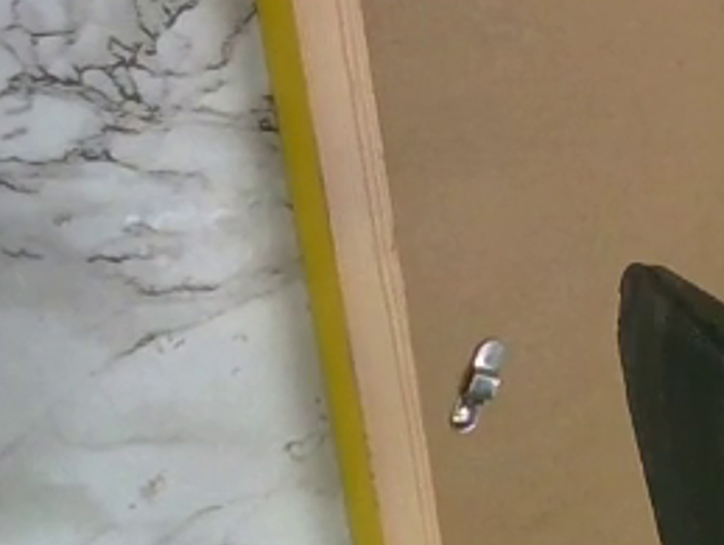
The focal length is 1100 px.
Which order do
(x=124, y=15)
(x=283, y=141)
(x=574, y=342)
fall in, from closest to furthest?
(x=124, y=15)
(x=283, y=141)
(x=574, y=342)

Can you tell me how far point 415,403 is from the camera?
0.255m

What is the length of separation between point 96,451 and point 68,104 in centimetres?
7.7

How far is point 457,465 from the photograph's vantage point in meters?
0.275

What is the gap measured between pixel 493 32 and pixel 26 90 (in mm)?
104

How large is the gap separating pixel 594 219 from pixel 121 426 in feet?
0.403

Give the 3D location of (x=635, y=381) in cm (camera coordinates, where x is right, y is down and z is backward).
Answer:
(3.5, 1.4, -14.3)

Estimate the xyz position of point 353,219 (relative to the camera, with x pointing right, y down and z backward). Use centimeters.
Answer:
(-0.2, -1.2, -23.6)

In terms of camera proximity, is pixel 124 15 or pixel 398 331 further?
pixel 398 331

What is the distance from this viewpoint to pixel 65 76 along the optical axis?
0.217 m

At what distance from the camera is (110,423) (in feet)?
0.797

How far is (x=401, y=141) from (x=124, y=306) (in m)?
0.070

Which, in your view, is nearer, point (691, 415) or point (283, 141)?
point (691, 415)

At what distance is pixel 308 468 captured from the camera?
269 millimetres

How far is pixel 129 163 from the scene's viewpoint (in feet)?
0.748

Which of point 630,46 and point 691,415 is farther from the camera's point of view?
point 630,46

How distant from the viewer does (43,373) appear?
23.3cm

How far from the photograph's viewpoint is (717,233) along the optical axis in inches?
11.48

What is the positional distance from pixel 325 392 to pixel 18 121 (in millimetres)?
97

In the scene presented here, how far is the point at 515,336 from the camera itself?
272 mm

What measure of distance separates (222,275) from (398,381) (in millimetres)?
46

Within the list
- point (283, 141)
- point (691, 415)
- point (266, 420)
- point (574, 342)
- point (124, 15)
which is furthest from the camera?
point (574, 342)

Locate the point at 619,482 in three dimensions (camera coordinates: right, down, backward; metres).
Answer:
(0.068, 0.055, -0.301)
